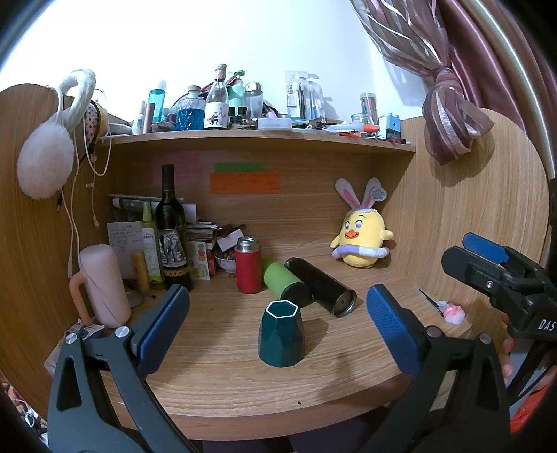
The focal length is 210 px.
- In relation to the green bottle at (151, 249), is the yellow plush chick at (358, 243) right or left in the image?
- right
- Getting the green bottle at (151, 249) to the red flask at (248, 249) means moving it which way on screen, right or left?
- right
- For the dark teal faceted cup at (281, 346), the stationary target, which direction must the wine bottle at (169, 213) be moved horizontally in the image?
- right
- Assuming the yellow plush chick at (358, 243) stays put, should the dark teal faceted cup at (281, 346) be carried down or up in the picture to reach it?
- up
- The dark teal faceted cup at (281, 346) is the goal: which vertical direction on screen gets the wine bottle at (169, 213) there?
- down
